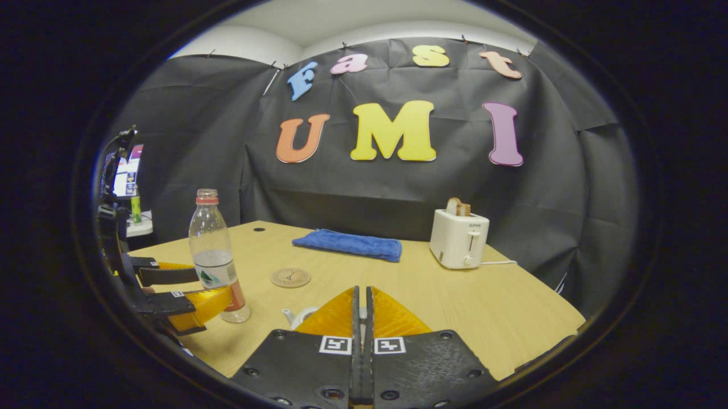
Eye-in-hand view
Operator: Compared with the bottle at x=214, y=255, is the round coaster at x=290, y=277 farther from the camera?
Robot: yes
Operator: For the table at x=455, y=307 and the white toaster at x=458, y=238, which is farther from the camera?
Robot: The white toaster, it's more distant.
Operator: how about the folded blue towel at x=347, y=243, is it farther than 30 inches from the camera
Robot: no
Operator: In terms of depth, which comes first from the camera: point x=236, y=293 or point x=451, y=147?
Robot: Point x=236, y=293.
